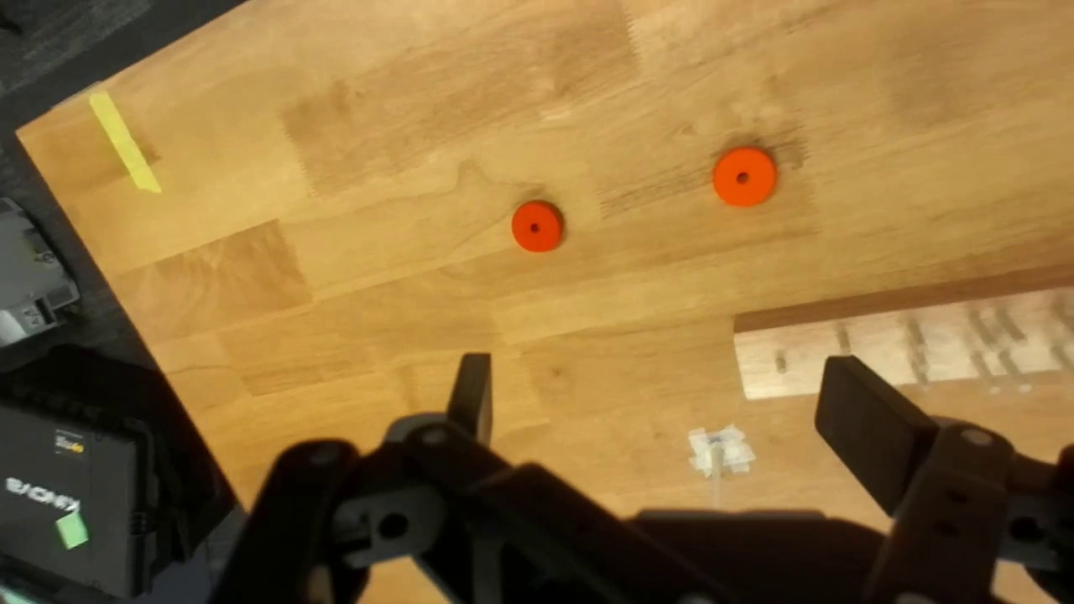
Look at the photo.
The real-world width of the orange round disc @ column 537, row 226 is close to 3.6 cm.
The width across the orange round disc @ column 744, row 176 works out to 3.7 cm.
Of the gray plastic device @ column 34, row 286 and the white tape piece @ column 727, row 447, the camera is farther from the gray plastic device.
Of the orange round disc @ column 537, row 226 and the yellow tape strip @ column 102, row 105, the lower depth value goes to the orange round disc.
